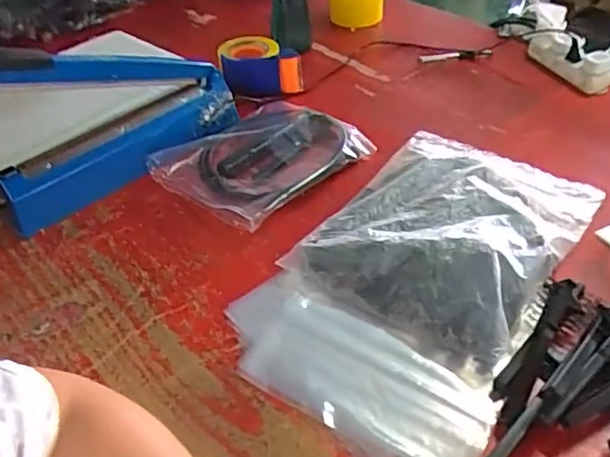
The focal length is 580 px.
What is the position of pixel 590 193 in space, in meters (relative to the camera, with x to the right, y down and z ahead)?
(0.409, -0.050, 0.826)

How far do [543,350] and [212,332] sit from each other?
1.211 ft

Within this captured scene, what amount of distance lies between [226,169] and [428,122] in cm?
37.2

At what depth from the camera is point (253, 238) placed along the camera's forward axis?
31.16 inches

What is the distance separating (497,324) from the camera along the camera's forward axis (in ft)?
1.991

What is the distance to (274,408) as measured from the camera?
1.968 ft

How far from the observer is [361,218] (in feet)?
2.478

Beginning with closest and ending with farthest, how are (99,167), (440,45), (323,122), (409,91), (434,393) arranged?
(434,393) → (99,167) → (323,122) → (409,91) → (440,45)

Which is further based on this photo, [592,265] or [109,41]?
[109,41]

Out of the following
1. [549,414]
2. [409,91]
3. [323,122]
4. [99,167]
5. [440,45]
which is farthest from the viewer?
[440,45]

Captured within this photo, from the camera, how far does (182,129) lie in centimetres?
94.0

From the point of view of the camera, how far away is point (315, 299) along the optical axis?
700mm

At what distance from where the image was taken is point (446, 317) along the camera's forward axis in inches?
24.98

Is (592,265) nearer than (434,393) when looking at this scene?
No

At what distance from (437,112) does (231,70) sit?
0.389 metres

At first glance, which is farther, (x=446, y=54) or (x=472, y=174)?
(x=446, y=54)

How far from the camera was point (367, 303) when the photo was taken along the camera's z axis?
0.678m

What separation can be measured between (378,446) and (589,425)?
0.207 m

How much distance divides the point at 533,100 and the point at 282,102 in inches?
17.62

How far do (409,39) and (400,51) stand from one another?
0.222 feet

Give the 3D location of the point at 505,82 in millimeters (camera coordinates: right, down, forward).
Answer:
(370, -269, 1065)

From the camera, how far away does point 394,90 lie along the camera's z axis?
1068 mm

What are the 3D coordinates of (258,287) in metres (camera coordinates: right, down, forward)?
(-0.058, 0.073, 0.715)
